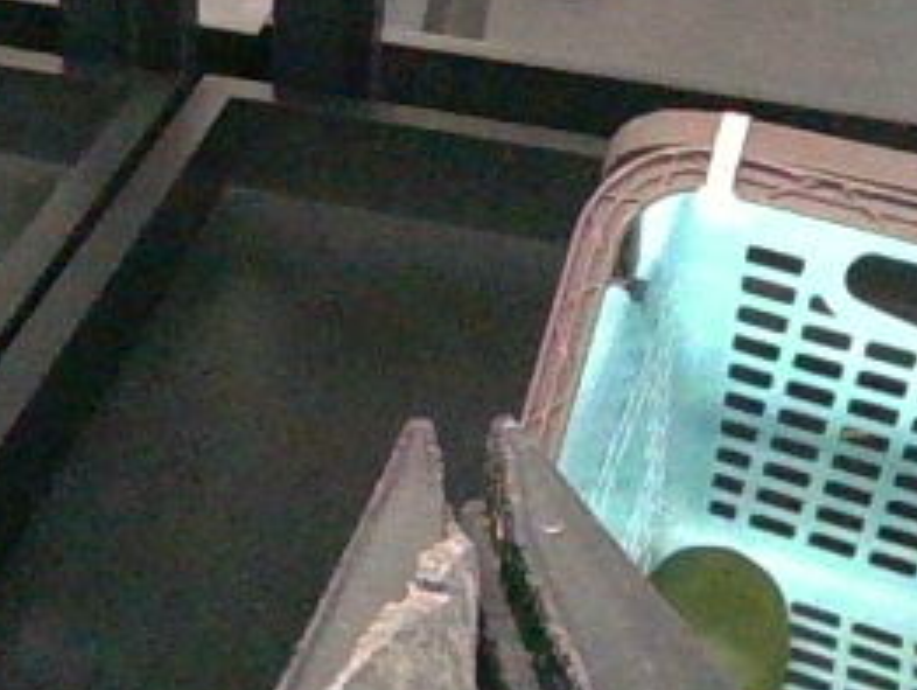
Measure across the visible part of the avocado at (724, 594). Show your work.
True span ≈ 6.2 cm
Edges: (683, 546), (787, 669)
Apparent span = √((787 - 683)² + (669 - 546)²) = 161 px
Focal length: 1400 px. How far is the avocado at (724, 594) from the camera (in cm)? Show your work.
Distance from the camera = focal length × true span / apparent span = 1400 × 6.2 / 161 = 53.9 cm
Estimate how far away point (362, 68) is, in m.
0.926
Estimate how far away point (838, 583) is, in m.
0.640
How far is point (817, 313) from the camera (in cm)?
59.8
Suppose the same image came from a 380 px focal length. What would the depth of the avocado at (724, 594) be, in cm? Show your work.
Distance from the camera = focal length × true span / apparent span = 380 × 6.2 / 161 = 14.6 cm
